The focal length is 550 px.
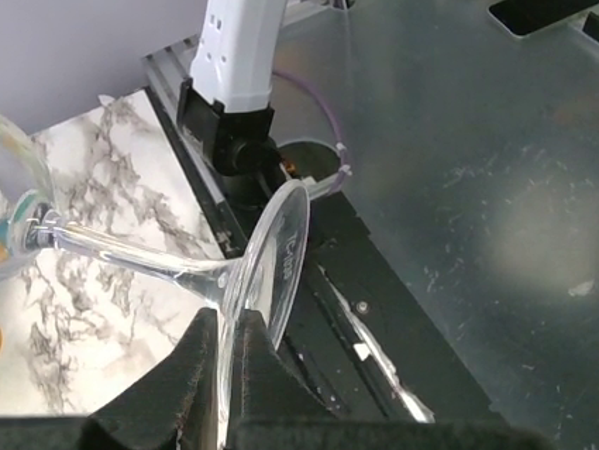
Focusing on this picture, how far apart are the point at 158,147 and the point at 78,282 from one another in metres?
0.20

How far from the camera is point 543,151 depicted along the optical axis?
2.041ft

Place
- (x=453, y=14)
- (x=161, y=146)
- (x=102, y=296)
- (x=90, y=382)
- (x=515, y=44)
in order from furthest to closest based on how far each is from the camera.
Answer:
(x=453, y=14) → (x=515, y=44) → (x=161, y=146) → (x=102, y=296) → (x=90, y=382)

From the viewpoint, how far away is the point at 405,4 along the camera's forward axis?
0.81m

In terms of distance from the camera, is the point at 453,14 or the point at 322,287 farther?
the point at 453,14

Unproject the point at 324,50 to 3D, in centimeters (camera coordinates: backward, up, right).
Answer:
(-76.3, 23.5, 3.3)

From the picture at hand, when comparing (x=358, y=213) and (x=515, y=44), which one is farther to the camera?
(x=515, y=44)

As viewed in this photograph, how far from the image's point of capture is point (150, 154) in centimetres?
68.0

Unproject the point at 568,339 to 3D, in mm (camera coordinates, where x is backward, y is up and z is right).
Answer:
(-492, -100, 234)

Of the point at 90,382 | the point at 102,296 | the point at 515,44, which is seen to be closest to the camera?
the point at 90,382

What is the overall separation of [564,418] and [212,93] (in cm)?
39.5

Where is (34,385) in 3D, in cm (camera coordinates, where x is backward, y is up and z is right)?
(-50.5, -15.5, -25.6)

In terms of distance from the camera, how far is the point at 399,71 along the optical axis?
0.72m

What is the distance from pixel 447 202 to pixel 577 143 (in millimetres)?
162

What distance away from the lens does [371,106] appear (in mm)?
690

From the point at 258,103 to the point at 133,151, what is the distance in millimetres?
262

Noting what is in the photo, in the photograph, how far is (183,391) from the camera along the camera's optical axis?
0.09 meters

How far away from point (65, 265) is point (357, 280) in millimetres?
316

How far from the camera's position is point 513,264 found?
1.778ft

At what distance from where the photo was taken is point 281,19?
0.45 meters

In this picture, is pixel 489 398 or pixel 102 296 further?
pixel 102 296

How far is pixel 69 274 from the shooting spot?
581 mm

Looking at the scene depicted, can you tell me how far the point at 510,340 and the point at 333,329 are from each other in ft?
0.51
